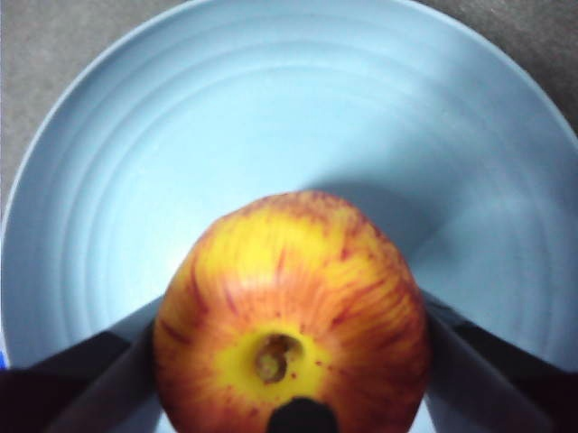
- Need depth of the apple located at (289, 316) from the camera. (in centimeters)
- The apple located at (289, 316) sits about 8.1 cm away.
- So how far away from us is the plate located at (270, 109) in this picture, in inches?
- Close to 5.9 in.
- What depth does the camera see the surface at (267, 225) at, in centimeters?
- Somewhere near 8.6 cm.
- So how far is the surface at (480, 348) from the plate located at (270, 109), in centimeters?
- I'd say 10.3 cm.
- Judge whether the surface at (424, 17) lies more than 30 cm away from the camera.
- no
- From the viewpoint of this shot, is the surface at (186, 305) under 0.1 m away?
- yes
